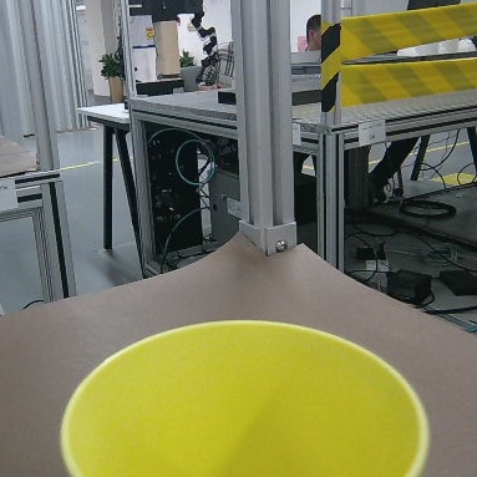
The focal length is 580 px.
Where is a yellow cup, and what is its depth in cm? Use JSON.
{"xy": [329, 422], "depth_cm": 20.2}
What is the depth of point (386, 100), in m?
1.363
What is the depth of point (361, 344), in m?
0.347
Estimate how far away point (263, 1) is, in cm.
47.0
